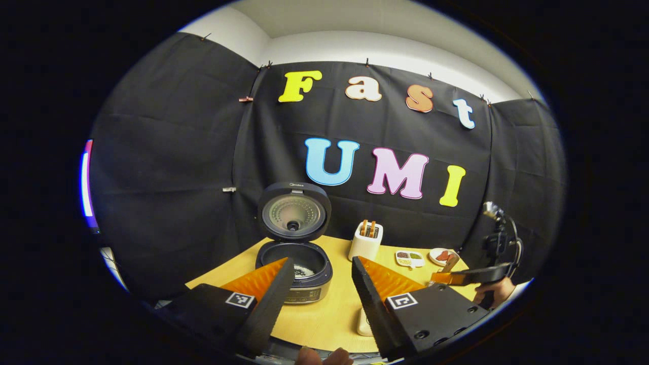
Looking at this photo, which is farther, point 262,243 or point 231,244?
point 231,244

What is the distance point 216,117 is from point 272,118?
40.2cm

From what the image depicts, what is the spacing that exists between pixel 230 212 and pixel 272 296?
1.153 m

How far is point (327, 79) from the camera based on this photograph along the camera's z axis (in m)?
0.922

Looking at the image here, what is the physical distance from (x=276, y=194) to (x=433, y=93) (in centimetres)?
120.0

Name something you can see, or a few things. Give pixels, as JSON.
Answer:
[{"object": "pale dish", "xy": [362, 322]}, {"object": "wooden table", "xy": [329, 314]}, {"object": "rice cooker", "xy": [296, 271]}]

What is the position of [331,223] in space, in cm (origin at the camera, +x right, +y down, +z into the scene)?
(1.7, 27.1, 104.4)

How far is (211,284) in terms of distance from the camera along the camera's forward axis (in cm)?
35.6

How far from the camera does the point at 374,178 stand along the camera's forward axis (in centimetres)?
96.0

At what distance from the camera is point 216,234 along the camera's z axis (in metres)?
0.862

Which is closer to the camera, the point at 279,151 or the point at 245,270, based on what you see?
the point at 245,270

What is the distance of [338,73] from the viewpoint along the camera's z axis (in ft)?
2.962

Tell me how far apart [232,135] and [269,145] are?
29.8 centimetres

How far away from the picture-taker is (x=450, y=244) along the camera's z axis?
0.895 m

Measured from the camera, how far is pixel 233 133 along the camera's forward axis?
0.950 meters

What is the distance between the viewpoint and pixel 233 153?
0.990 metres

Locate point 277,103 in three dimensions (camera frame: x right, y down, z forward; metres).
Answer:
(-0.378, -0.687, 1.005)

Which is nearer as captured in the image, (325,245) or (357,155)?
(325,245)
